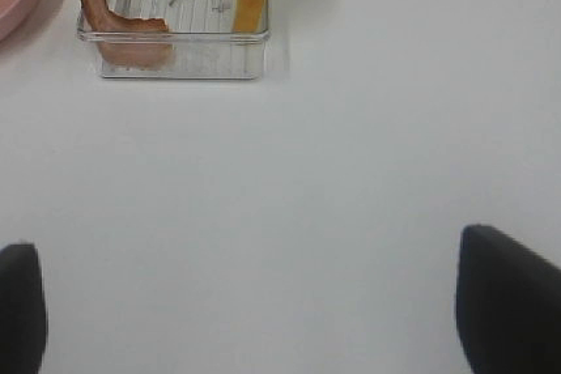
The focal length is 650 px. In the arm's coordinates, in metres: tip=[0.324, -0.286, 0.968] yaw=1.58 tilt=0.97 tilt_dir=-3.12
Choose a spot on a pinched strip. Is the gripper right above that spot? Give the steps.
Pinched strip: pixel (145, 54)
Spot straight below the gripper: below the image
Gap right in the image ~ -0.063 m
Gap up in the image ~ 0.251 m
Image right, in the arm's axes = (cos(yaw), sin(yaw)) = (cos(1.58), sin(1.58)) = (-0.009, 1.000)
Image up, in the arm's axes = (-sin(yaw), cos(yaw)) = (-1.000, -0.009)
Move = gap right * image right + gap up * image up = -0.063 * (-0.009, 1.000) + 0.251 * (-1.000, -0.009) = (-0.250, -0.065) m
Goal = tip + move = (0.324, -0.286) + (-0.250, -0.065) = (0.074, -0.351) m
Length of the move = sqrt((-0.250)**2 + (-0.065)**2) = 0.258 m
Lined up (within 0.02 m)? 0.258 >= 0.02, so no
